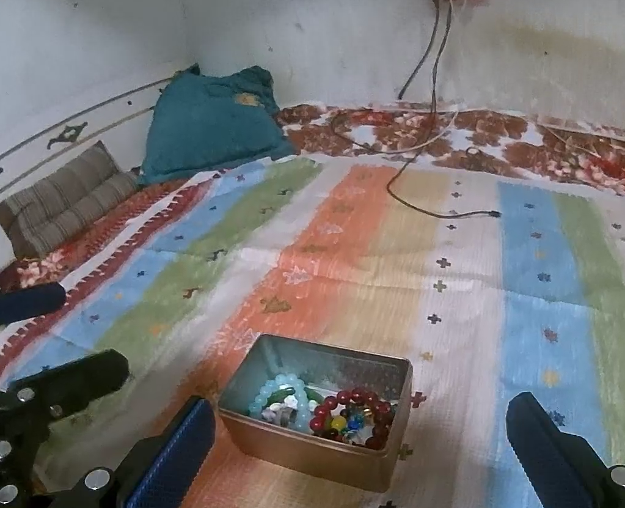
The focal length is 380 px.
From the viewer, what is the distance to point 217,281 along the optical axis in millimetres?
520

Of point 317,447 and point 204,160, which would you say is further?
point 204,160

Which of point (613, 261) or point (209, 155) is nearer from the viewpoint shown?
point (613, 261)

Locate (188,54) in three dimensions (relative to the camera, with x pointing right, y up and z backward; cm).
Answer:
(-49.2, 76.3, -123.7)

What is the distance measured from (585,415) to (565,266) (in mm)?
257

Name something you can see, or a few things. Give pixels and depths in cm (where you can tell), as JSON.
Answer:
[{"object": "tin", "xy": [307, 452], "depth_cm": 24.9}, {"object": "red bracelet", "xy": [354, 406]}]

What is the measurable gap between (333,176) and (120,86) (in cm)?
81.6

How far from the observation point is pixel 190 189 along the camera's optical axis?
0.82m

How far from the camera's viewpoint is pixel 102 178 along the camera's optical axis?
0.88m

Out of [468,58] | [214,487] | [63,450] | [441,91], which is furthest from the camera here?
[441,91]

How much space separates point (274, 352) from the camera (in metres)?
0.35

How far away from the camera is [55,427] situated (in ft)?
1.03

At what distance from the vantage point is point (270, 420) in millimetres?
322

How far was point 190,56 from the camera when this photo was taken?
1.25m

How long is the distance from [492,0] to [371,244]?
0.84 metres

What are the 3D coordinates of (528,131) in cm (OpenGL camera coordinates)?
(56.2, 35.0, -85.2)

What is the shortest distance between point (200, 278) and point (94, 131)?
2.545ft

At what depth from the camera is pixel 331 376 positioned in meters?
0.34
